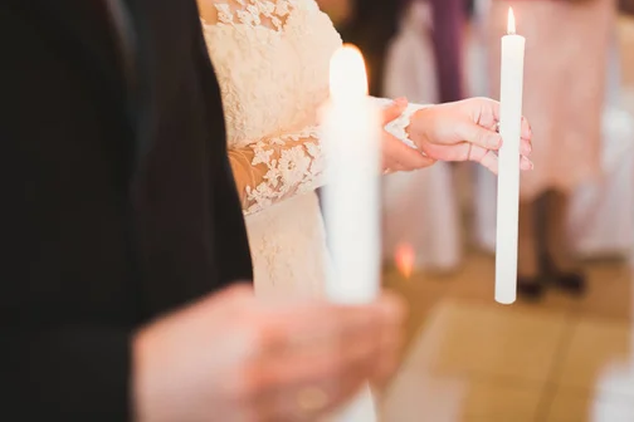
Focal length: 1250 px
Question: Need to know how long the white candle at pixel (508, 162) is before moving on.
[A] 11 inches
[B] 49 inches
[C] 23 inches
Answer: A

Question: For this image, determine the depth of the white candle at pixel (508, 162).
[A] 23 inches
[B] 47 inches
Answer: B

